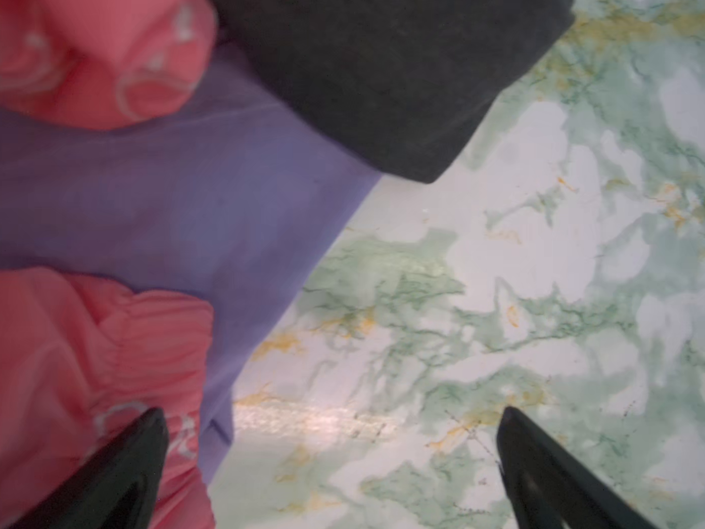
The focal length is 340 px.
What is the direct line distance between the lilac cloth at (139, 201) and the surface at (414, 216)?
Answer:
11.2 centimetres
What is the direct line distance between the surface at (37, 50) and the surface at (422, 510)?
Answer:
22.3 centimetres
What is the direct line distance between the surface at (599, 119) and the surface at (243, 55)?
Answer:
19.3 centimetres
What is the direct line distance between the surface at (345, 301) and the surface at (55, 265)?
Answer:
10.4 centimetres
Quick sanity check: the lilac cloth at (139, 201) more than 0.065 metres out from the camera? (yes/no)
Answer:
yes
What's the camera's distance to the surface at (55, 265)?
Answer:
9.3 centimetres
